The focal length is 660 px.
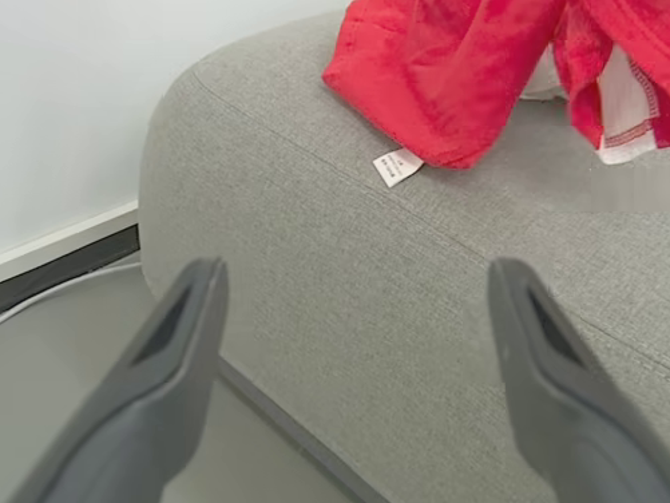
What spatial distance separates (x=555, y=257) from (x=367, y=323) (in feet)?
0.386

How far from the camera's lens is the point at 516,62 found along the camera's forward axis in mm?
356

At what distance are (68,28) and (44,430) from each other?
0.349 meters

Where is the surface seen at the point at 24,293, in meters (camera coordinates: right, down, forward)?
(-0.314, 0.043, 0.655)

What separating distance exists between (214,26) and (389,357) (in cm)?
44.7

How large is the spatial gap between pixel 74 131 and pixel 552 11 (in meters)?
0.459

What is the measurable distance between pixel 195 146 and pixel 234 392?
0.260 meters

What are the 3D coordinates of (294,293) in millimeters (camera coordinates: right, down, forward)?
(-27, 28, 436)

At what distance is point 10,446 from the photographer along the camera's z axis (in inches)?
21.30

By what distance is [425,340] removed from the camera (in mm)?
377

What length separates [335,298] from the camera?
413mm

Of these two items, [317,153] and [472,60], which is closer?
[472,60]

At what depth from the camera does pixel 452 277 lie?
0.368 metres

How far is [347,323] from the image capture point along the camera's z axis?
412 millimetres

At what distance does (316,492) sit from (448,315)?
0.266m

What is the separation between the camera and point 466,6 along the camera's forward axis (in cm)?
37.2

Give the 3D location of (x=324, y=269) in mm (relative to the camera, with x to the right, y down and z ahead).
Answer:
(-7, 12, 412)

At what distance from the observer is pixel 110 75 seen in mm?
620

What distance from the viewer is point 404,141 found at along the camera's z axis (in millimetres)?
393
